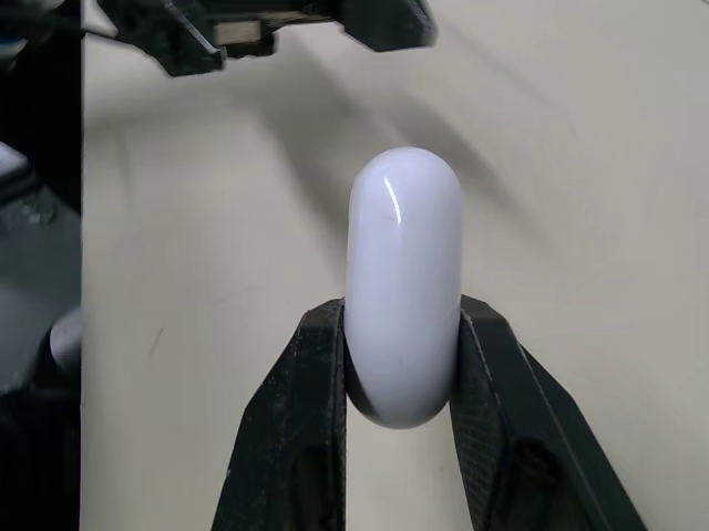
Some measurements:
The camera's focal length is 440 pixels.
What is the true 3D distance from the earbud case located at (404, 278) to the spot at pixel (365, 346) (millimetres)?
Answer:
It's about 14 millimetres.
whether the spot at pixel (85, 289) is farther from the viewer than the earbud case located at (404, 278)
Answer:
Yes
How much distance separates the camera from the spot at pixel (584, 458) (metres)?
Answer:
Close to 0.058 metres.
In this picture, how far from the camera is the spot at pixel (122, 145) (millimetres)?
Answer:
Looks like 304 millimetres.
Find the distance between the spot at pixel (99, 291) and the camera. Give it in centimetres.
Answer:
That's 24.1 centimetres.
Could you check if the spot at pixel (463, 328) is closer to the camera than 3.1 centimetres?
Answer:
No
